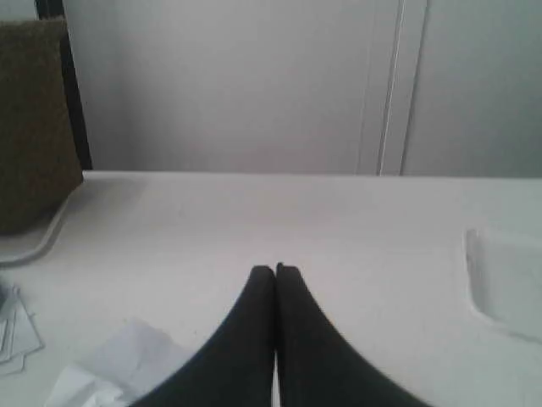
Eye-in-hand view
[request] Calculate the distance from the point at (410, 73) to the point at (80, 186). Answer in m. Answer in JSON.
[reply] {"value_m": 0.789}
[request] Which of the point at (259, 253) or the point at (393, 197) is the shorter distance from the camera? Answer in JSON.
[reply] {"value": "point at (259, 253)"}
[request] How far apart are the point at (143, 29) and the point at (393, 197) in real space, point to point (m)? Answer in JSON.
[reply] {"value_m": 0.714}
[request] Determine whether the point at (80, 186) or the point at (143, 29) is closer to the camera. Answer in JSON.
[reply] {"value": "point at (80, 186)"}
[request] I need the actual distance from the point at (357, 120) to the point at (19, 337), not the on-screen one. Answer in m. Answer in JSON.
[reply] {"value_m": 0.884}
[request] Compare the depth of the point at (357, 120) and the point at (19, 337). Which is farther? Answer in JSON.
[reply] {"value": "point at (357, 120)"}
